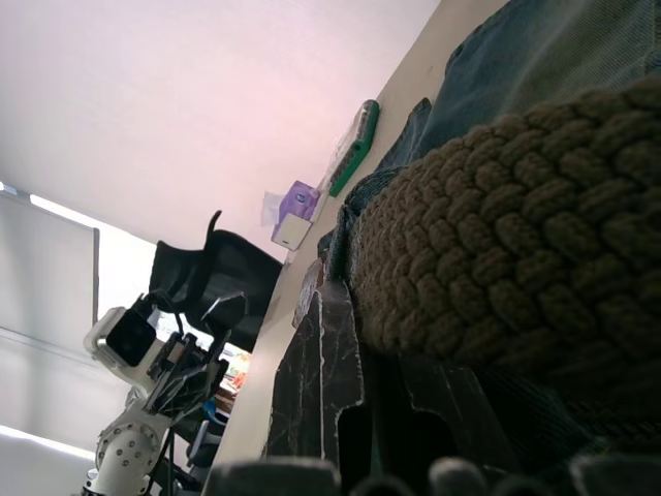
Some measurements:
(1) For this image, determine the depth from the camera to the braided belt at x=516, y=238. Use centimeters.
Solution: Around 5.7cm.
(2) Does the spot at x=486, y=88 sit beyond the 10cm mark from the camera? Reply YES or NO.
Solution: YES
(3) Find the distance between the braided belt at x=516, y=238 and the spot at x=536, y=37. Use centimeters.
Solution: They're about 26.4cm apart.
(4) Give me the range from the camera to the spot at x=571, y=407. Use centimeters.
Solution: 7.6cm or so.
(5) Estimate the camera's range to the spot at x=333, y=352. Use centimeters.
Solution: Maybe 6.3cm.
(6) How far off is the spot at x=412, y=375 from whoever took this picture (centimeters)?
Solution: It's 6.1cm away.
